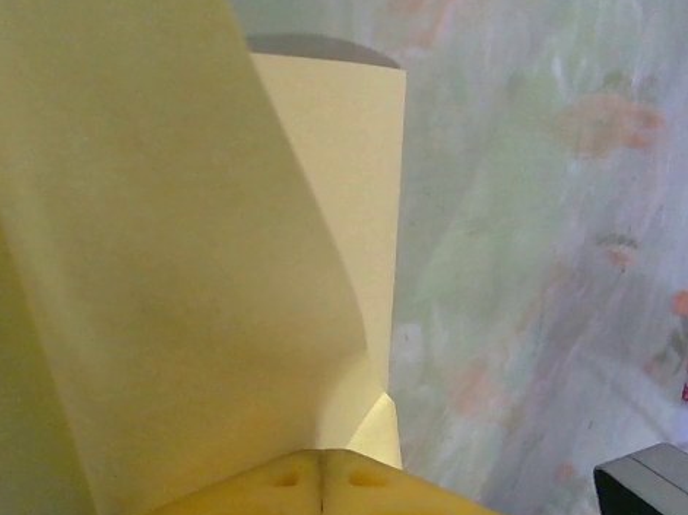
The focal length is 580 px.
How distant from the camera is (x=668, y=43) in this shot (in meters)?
0.24

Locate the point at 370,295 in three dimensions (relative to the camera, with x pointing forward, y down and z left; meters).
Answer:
(0.100, 0.007, -0.004)

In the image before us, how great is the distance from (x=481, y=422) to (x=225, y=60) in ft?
0.41

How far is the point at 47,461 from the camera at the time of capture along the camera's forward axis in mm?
59

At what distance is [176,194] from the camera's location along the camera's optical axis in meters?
0.06

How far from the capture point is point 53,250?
55 mm

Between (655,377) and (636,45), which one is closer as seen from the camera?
(636,45)

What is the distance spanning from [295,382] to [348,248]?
0.074 feet

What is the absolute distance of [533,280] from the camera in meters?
0.17

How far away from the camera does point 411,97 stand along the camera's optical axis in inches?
3.98

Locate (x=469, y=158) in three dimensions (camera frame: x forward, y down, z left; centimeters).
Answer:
(12.3, -2.1, -2.6)

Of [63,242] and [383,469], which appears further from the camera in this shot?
[383,469]

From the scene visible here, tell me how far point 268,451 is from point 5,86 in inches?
2.33

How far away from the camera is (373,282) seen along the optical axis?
0.329 feet

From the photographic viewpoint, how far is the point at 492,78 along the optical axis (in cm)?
12.4

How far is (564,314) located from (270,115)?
15.7cm

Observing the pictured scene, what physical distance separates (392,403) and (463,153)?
5.3cm

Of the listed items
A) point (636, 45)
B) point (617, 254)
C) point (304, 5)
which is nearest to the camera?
point (304, 5)

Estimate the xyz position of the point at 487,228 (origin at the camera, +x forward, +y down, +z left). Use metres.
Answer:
(0.136, -0.007, -0.033)

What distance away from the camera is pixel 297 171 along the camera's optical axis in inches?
3.06

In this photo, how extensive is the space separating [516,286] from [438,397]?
4.3 cm

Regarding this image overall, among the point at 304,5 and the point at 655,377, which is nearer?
the point at 304,5

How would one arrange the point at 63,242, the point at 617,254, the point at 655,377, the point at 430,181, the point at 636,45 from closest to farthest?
the point at 63,242, the point at 430,181, the point at 636,45, the point at 617,254, the point at 655,377
